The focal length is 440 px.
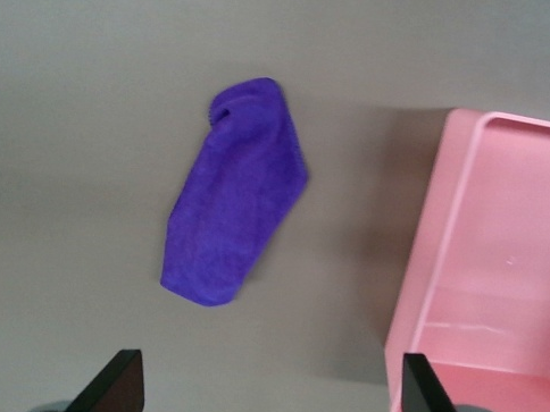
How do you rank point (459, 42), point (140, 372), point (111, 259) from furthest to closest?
point (111, 259)
point (459, 42)
point (140, 372)

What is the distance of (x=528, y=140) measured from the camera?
42.2 centimetres

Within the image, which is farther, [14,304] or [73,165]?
[14,304]

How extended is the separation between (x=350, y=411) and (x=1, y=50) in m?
0.558

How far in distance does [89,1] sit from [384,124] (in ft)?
0.981

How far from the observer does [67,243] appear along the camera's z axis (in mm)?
499

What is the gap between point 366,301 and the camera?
500 millimetres

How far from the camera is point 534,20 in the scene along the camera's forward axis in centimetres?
38.7

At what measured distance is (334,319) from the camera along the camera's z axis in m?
0.512

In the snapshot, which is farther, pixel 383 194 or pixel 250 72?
pixel 383 194

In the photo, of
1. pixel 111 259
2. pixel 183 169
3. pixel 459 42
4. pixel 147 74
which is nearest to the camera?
pixel 459 42

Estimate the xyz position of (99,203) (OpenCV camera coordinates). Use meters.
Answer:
(-0.186, -0.003, 0.480)

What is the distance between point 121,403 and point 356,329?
0.414 metres

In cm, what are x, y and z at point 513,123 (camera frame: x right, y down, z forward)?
(23.5, -8.2, 41.6)

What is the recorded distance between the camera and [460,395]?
0.474m

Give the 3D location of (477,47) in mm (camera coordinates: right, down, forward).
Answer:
(191, -150, 399)

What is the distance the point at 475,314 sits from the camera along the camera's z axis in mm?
494

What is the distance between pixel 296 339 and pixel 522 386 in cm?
27.4

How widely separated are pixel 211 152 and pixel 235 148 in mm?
24

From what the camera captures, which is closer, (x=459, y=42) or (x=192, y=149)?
(x=459, y=42)

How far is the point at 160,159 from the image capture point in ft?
1.508

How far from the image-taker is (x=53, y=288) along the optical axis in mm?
520

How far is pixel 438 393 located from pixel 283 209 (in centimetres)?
34.7
